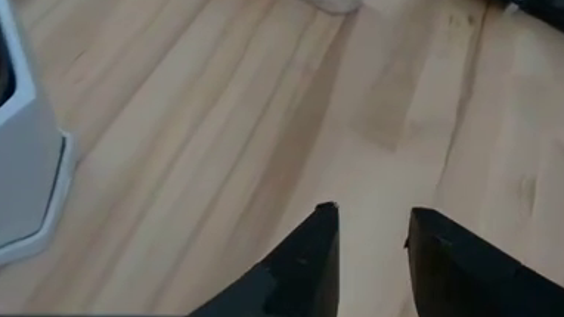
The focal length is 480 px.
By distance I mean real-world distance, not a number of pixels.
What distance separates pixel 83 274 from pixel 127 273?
1.04 inches

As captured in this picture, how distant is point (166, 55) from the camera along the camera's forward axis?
411 millimetres

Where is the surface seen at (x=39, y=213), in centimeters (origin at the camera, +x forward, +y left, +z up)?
(29.8, 14.1, -3.2)

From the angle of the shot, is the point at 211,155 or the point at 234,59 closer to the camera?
the point at 211,155

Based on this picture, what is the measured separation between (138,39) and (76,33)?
47 mm

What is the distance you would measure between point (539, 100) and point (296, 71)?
0.875 ft

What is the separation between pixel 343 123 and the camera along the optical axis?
416 millimetres

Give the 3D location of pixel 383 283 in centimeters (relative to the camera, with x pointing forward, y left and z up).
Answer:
(35.8, -7.7, -9.5)

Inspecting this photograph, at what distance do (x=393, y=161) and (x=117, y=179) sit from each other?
22.0 cm

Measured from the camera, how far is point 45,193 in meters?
0.300

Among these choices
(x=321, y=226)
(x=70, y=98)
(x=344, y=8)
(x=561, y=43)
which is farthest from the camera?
(x=561, y=43)

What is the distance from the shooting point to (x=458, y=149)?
429 millimetres

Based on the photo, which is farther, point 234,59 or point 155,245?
point 234,59

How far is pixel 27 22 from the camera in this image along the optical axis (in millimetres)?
398

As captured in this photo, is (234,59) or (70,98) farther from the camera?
(234,59)

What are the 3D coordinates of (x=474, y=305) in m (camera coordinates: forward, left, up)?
(0.068, -0.028, -0.022)

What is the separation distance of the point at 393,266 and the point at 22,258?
0.253 m

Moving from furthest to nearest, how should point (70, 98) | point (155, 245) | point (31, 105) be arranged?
point (70, 98) > point (155, 245) > point (31, 105)

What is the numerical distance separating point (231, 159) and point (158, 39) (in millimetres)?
127

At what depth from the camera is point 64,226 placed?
33.4 cm

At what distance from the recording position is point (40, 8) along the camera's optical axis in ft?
1.336

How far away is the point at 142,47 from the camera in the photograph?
0.409m

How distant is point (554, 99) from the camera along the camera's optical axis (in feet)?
1.597
